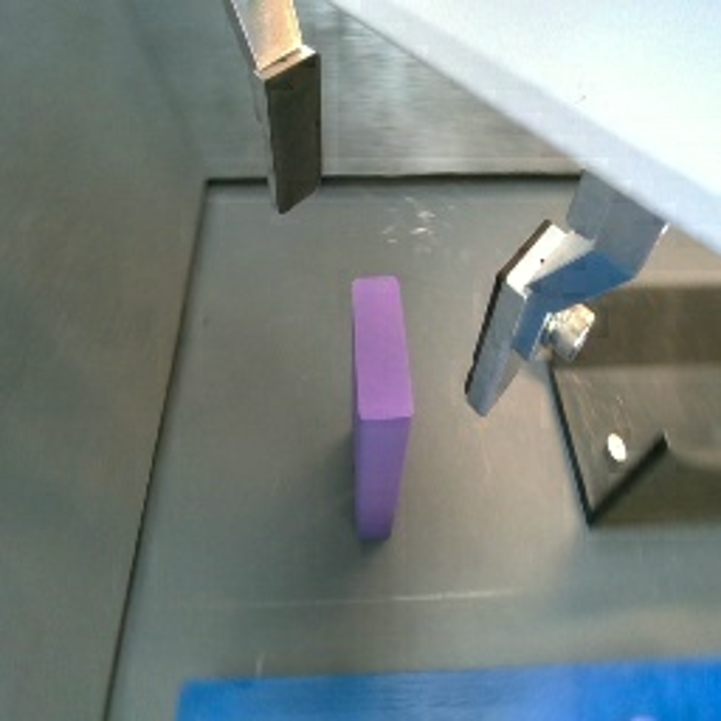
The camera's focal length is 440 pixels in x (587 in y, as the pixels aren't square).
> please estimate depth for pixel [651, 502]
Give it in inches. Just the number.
8.8
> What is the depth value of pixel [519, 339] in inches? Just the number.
4.7
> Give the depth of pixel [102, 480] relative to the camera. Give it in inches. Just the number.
9.0
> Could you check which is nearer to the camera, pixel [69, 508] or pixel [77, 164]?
pixel [69, 508]
